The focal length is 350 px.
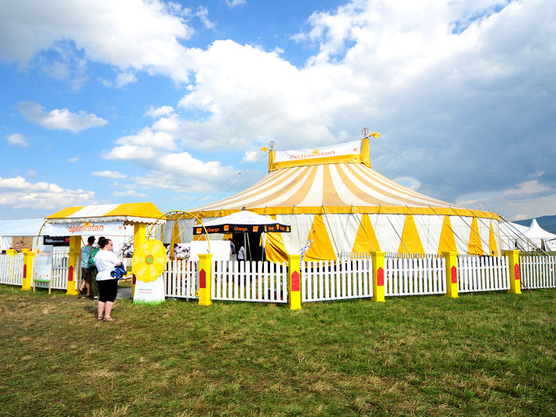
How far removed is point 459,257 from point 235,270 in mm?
5071

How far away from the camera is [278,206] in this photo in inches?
486

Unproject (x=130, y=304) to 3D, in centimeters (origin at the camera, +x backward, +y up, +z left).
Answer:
(-715, -199, 305)

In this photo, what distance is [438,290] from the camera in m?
7.71

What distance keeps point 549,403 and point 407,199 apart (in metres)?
10.7

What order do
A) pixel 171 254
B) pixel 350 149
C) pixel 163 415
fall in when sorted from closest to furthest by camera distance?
pixel 163 415 → pixel 171 254 → pixel 350 149

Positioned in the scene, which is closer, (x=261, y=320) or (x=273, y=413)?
(x=273, y=413)

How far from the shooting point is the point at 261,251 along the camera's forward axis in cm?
1028

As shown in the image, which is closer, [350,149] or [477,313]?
[477,313]

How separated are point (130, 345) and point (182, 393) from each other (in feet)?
5.73

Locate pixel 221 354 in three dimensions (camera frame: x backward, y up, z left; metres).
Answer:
(-4.01, -1.69, 0.65)

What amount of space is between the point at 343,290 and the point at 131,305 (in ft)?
14.1

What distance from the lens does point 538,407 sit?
8.95 feet

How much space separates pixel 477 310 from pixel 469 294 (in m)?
1.77

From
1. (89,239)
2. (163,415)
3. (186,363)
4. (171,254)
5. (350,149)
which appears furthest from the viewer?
(350,149)

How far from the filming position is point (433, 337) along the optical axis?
4.59 meters

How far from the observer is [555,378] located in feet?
10.8

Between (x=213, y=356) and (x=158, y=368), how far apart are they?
0.63 m

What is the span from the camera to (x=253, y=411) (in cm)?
270

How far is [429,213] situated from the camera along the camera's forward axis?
39.4ft

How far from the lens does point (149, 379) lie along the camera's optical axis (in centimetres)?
330

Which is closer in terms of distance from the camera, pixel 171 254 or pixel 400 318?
pixel 400 318

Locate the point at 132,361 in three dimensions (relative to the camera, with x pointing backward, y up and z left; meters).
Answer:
(-3.79, -1.68, 1.60)
